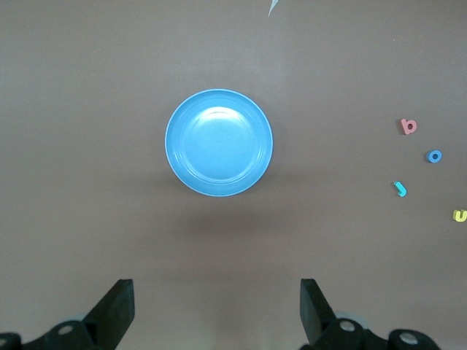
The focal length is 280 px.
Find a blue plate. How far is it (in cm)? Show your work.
Position in the image: (217, 134)
Edges: (218, 89), (218, 196)
Apparent size = 196 - 89 = 107 px
Real size ≈ 19.7 cm
Distance = focal length · real size / apparent size = 280 · 19.7 / 107 = 51.6 cm
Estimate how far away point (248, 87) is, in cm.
52.4
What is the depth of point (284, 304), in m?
0.619
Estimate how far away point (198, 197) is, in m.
0.566
